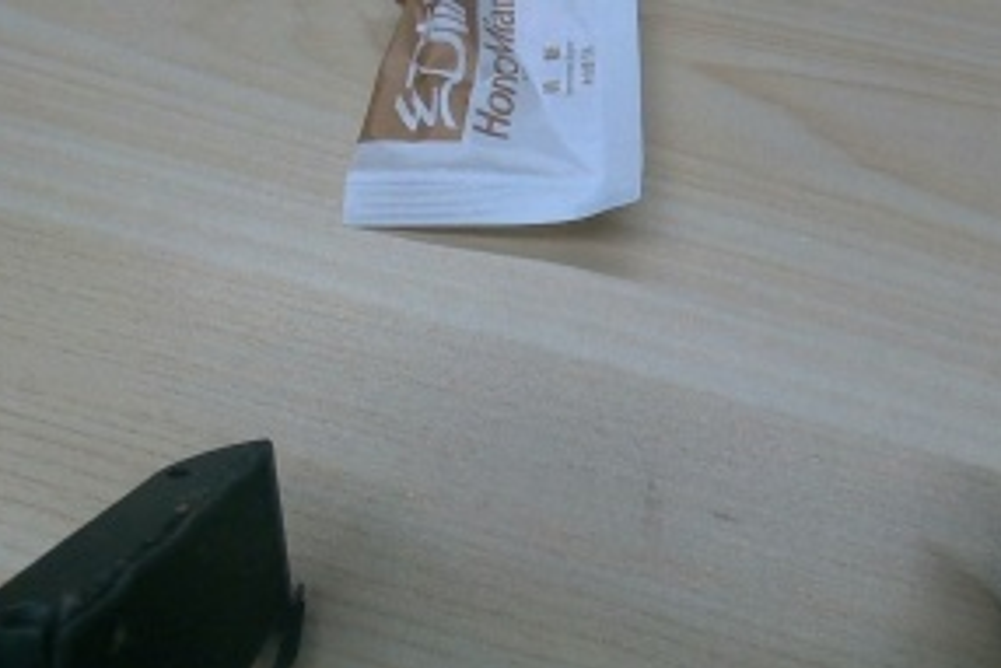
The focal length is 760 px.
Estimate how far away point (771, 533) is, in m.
0.107
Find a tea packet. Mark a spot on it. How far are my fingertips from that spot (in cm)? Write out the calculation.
Where the fingertips would meet: pixel (640, 463), depth ≈ 11.2 cm
Tea packet: pixel (505, 106), depth ≈ 12.9 cm
Forward = object depth − fingertip depth = 12.9 − 11.2 = 1.7 cm
Right of the fingertips ≈ -2.1 cm
Down from the fingertips ≈ -6.0 cm
Straight-line distance = √(forward² + right² + down²) = √(1.7² + (-2.1)² + (-6.0)²) = 6.6 cm
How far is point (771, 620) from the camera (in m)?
0.102
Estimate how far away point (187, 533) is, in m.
0.065
